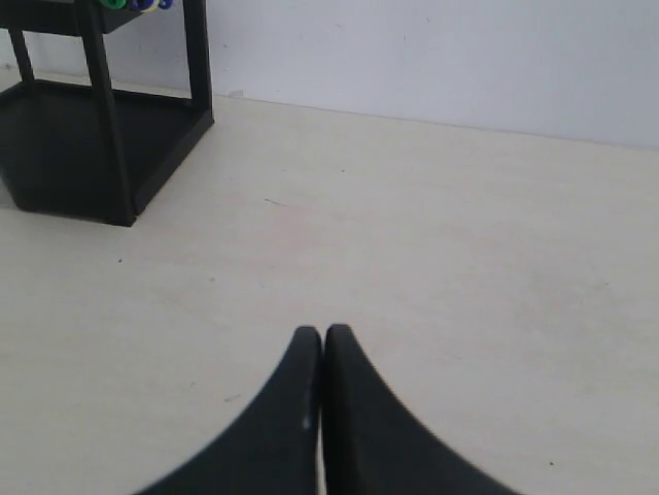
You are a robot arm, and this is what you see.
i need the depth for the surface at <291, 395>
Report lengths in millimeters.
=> 84mm from the camera.
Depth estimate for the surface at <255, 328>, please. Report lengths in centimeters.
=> Its depth is about 36.0cm.
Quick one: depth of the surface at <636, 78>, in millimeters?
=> Somewhere near 600mm.
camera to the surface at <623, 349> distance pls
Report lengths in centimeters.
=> The surface at <623, 349> sits about 36.7cm away.
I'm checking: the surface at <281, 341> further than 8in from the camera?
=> yes
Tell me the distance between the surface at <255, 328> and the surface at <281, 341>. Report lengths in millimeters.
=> Around 22mm.
